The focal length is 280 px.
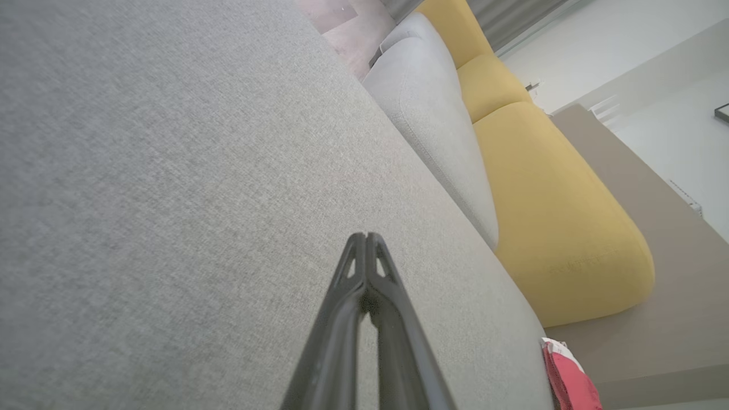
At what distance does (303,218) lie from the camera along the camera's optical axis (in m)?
0.19

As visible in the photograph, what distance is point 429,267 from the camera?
0.937ft

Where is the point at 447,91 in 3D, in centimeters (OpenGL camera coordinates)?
(33.5, 50.5, -110.7)

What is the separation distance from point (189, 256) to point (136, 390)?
0.06m

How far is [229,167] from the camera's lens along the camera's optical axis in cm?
16.0

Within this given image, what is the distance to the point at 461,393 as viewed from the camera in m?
0.24

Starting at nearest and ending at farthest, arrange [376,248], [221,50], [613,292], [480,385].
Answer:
[376,248]
[221,50]
[480,385]
[613,292]

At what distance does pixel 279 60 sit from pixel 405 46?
1.21 metres

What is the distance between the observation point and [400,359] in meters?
0.06

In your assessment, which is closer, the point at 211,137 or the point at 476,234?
the point at 211,137

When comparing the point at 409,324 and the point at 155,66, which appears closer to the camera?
the point at 409,324

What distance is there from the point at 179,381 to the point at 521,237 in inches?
37.57

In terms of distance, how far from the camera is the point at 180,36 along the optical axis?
0.17 metres

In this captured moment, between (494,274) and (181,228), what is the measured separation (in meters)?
0.45

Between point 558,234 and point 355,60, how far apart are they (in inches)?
53.39

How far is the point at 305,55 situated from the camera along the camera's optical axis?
288 mm

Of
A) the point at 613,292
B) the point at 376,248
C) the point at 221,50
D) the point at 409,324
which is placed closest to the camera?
the point at 409,324

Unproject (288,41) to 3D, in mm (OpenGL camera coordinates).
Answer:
(-75, 174, -272)

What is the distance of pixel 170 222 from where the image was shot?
0.13 m

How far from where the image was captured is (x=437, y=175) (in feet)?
2.29

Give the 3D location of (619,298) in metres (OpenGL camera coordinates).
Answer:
(0.735, -0.233, -0.768)

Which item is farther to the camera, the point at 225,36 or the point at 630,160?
the point at 630,160

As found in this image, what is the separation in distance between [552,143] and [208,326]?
134.7 centimetres
